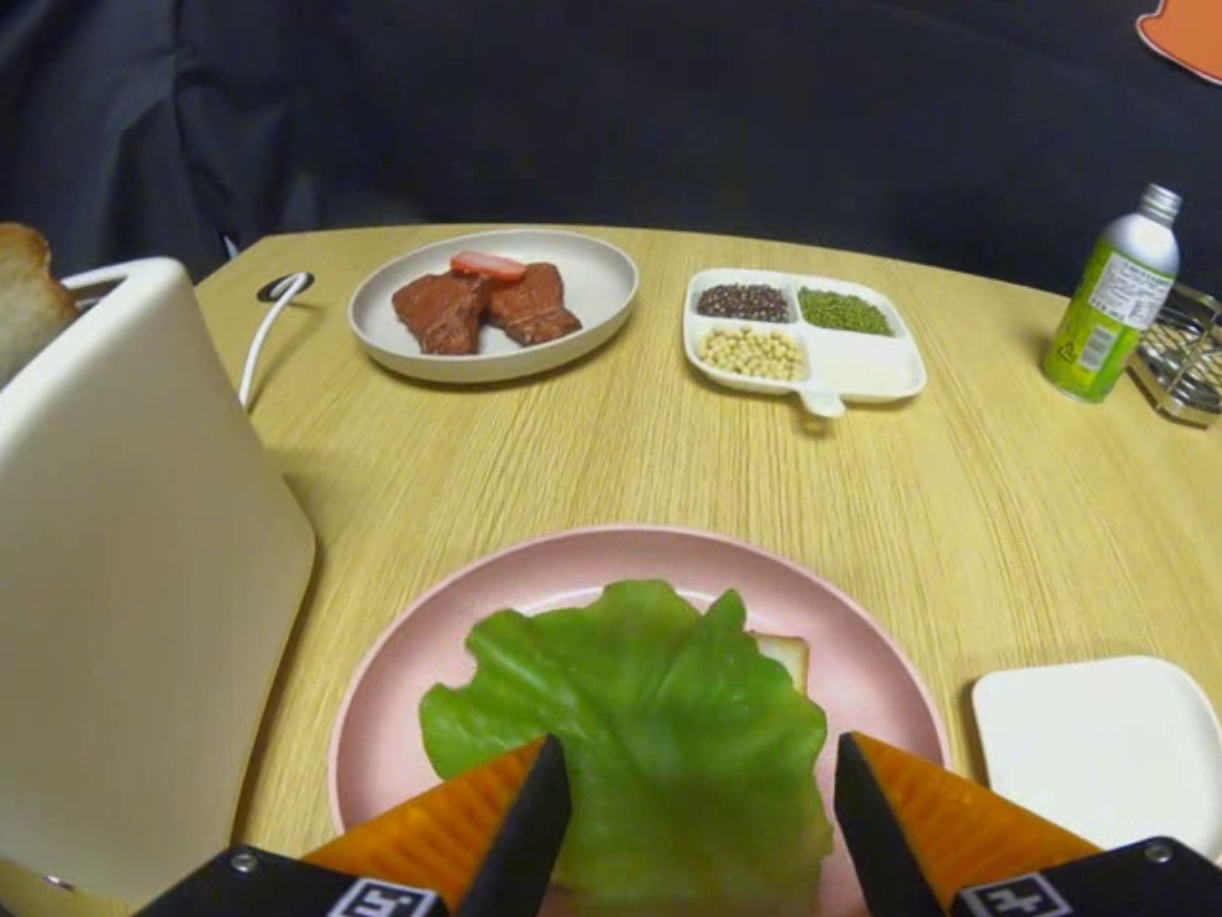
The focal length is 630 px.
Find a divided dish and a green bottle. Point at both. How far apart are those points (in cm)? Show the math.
Divided dish: at (879, 365), depth ~ 38.9 cm
Green bottle: at (1110, 298), depth ~ 36.2 cm
Difference in the image plane ~ 19.1 cm
Depth difference = 38.9 - 36.2 = 2.7 cm
Distance = sqrt(difference in the image plane**2 + depth difference**2) = sqrt(19.1**2 + 2.7**2) = 19.3 cm
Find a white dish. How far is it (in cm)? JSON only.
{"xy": [600, 295], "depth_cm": 42.5}
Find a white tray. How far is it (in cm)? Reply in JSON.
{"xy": [1108, 747], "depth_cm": 20.9}
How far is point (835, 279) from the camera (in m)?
0.47
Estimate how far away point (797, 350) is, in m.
0.39
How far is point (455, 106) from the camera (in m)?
0.54
